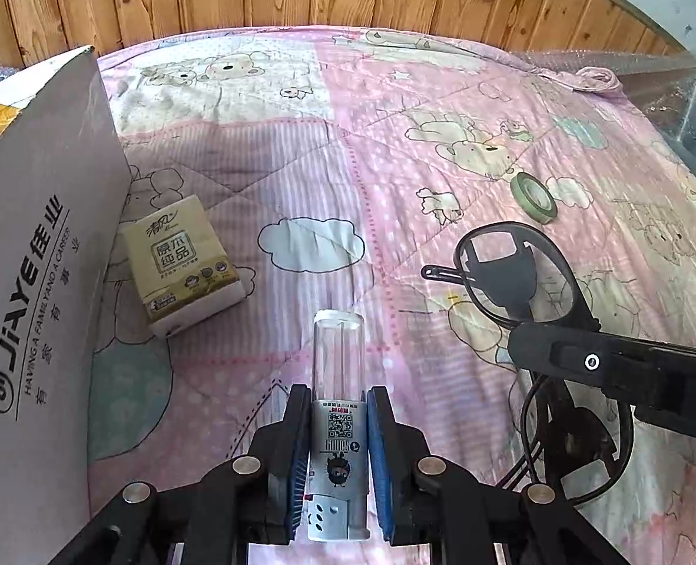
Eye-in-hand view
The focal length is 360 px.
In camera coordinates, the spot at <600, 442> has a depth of 115 millimeters.
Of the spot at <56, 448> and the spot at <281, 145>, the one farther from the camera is the spot at <281, 145>.
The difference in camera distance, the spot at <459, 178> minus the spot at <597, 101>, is -201 millimeters.
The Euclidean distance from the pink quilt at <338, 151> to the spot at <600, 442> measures 267 millimeters.
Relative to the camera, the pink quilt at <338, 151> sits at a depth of 282 millimeters.
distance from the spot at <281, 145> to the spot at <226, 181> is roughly 60 millimeters
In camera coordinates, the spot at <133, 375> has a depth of 167 millimeters.
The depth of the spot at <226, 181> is 251 millimeters.
